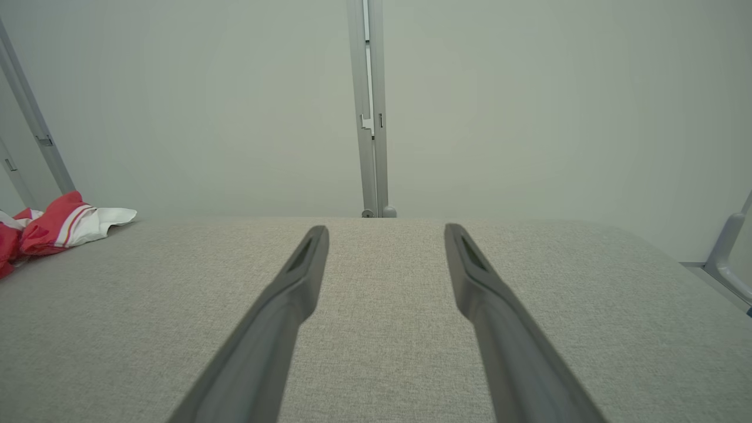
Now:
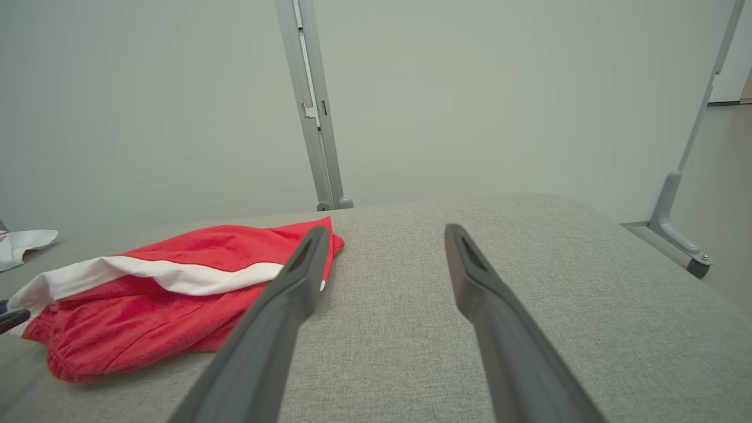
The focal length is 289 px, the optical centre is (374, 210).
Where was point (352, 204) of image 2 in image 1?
[396, 214]
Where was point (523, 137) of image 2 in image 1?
[576, 163]
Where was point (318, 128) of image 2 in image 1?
[372, 137]
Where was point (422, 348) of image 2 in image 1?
[479, 357]
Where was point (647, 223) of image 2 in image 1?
[703, 265]
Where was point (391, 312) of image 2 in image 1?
[448, 320]
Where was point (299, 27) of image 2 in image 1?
[367, 39]
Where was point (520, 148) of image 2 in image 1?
[573, 175]
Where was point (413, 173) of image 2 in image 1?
[459, 189]
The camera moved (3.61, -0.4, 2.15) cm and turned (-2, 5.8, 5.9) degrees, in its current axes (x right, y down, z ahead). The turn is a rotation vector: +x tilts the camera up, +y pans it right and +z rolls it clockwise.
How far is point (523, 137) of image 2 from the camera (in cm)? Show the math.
In image 1: (576, 163)
Lens distortion: small
Corrected for the turn = (576, 163) rotated by (2, -5.8, -5.9) degrees = (531, 138)
Disparity in x = 531 - 523 = 8 px, too small to triangulate
Depth by eye ≈ 69.4 cm
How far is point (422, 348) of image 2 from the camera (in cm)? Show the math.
In image 1: (479, 357)
Lens distortion: small
Corrected for the turn = (479, 357) rotated by (2, -5.8, -5.9) degrees = (459, 331)
Disparity in x = 459 - 422 = 37 px
Pixels from centre = 459 - 374 = 85 px
Depth = (focal length × move right - pixels from centre × move ahead) / disparity = (289 × 3.61 - 85 × 2.15) / 37 = (1043.29 - 182.75) / 37 = 860.54 / 37 = 23.3 cm
